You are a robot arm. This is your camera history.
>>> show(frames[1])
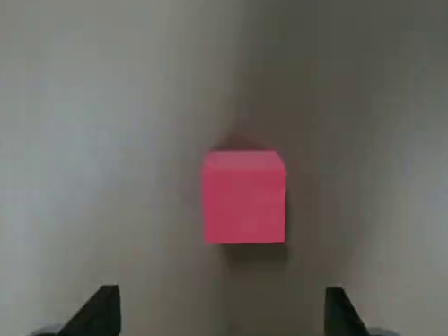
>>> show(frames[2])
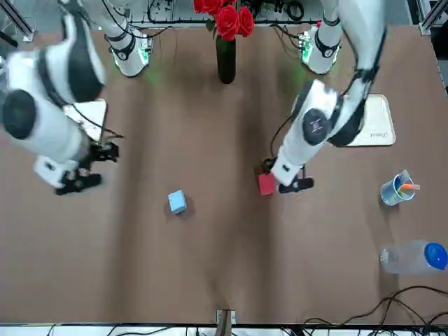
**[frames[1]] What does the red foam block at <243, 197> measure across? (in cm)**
6.1 cm or so.

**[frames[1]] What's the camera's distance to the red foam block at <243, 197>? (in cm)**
About 25.2 cm from the camera.

